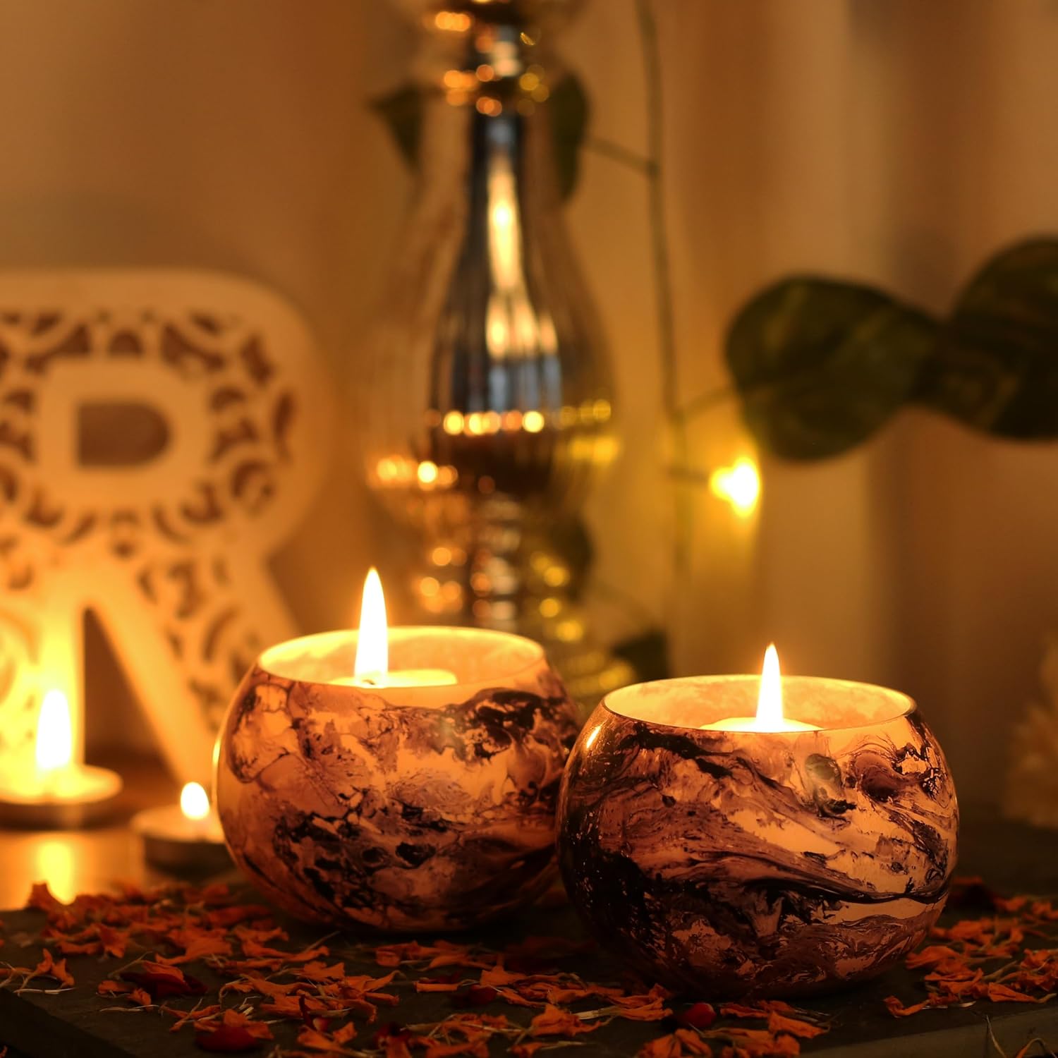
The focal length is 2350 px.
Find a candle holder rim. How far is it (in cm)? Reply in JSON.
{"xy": [757, 679], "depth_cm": 62.3}
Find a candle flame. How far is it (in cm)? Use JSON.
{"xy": [372, 632], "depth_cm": 64.4}
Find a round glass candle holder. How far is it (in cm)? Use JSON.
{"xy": [755, 835], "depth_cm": 54.7}
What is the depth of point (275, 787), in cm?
60.1
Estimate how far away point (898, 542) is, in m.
0.807
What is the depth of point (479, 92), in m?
0.823
